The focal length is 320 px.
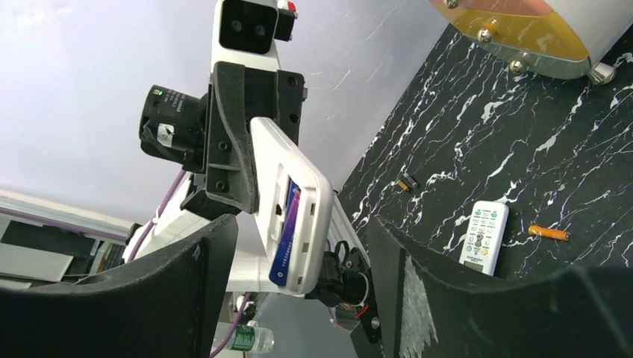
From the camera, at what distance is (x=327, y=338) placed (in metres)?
0.69

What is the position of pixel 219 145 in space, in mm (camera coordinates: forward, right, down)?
(238, -71, -27)

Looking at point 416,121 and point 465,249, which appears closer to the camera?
point 465,249

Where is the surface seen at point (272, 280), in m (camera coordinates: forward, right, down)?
(0.138, -0.019, 0.042)

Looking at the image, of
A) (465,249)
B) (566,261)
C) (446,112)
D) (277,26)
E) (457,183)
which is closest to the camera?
(277,26)

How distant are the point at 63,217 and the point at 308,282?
81.7cm

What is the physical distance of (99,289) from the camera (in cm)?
6.2

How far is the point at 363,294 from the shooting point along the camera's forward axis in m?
0.61

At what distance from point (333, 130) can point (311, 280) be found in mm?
693

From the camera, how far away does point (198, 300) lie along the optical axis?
10.1cm

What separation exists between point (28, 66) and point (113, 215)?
35.2cm

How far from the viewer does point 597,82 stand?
40.0 centimetres

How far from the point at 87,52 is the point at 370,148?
0.62 metres

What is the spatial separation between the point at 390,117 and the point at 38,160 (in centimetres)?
78.0

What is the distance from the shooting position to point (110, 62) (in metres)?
0.61

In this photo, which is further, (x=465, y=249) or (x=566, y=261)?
(x=465, y=249)

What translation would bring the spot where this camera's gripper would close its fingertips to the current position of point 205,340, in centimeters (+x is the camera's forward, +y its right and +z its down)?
(-4.2, -2.9, 3.5)

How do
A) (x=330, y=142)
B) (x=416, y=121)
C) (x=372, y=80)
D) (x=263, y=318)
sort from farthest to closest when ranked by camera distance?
1. (x=263, y=318)
2. (x=330, y=142)
3. (x=372, y=80)
4. (x=416, y=121)

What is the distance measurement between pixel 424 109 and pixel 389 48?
167mm

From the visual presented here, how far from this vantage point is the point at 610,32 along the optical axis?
33.4 centimetres

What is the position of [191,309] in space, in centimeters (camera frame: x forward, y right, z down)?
(9.6, -3.7, 3.8)

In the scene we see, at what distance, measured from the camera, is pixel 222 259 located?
126 mm

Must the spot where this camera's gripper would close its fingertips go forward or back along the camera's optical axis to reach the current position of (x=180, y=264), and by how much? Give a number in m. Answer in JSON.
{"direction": "back", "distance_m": 0.061}

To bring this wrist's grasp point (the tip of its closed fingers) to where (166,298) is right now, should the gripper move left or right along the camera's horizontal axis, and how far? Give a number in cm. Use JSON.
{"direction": "left", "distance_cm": 3.0}

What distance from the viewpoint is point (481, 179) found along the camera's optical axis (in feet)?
1.67

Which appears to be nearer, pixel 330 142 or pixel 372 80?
pixel 372 80

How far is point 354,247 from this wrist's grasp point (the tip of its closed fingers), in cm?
58.7
